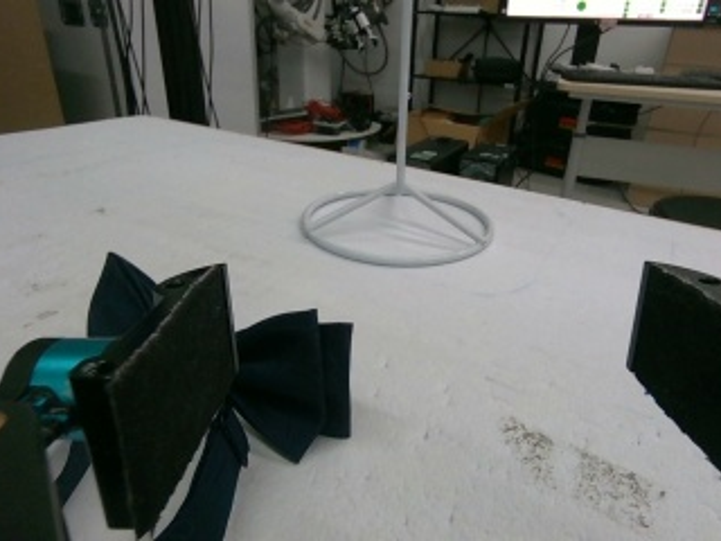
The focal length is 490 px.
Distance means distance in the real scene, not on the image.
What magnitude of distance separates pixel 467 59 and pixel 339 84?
907mm

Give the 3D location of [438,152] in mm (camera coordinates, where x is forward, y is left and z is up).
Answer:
(1728, -277, 419)

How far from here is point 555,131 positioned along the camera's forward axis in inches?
100.18

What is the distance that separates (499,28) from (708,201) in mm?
2440

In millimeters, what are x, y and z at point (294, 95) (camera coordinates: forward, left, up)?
(3210, 431, 1139)

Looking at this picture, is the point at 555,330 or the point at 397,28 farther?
the point at 397,28

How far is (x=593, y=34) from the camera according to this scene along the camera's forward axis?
1611mm

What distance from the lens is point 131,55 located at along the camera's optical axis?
5.098 feet

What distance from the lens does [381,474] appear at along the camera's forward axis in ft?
0.524

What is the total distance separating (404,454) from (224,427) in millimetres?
61

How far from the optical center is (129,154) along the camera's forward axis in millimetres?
513

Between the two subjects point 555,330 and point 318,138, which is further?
point 318,138

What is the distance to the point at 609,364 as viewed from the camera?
0.210m

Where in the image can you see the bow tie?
(280, 377)

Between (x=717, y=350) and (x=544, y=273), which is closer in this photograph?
(x=717, y=350)

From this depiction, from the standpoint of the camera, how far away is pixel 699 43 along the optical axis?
71.91 inches

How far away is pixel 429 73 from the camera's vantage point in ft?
10.239

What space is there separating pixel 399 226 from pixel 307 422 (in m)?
0.208
